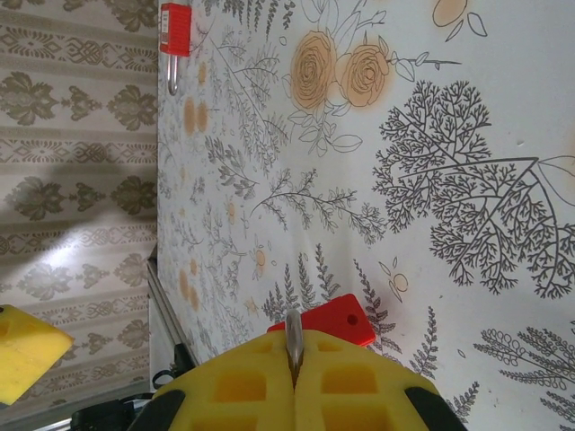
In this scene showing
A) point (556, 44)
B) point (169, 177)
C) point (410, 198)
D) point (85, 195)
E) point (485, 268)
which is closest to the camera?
point (556, 44)

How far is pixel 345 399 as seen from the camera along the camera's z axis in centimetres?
6.1

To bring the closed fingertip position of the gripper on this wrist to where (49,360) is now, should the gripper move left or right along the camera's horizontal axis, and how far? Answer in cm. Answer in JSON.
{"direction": "left", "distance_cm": 12.7}

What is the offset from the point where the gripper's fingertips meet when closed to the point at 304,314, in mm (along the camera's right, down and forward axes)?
(4, 4, 45)

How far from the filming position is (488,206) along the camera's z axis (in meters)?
0.11

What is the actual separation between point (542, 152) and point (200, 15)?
313 millimetres

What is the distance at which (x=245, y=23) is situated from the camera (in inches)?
9.56

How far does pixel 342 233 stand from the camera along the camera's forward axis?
173 millimetres

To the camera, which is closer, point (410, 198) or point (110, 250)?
point (410, 198)

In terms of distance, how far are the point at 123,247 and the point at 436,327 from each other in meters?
0.59

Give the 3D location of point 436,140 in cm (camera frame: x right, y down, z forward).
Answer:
(5.3, -2.7, 12.6)

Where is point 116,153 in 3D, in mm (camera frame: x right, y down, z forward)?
(-273, -96, 549)

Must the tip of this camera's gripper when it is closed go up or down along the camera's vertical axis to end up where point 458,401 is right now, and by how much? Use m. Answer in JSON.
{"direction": "down", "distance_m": 0.032}

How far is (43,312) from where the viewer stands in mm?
573

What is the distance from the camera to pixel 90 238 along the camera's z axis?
0.57 metres

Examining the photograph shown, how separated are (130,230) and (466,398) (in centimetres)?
58.7

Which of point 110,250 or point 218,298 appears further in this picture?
point 110,250

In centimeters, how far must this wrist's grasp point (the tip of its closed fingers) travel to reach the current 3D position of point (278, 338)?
1.1

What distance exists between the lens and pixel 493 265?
0.368ft

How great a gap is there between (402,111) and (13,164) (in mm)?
556

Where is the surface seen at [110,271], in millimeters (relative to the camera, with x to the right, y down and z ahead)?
(-313, 99, 609)

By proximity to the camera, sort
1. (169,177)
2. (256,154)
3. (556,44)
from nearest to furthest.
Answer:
(556,44) → (256,154) → (169,177)

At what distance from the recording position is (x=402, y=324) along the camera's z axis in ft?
0.48

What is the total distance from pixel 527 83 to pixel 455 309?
0.08m

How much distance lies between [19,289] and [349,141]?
609mm

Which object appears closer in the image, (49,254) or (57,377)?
(49,254)

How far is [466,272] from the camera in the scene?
4.72 inches
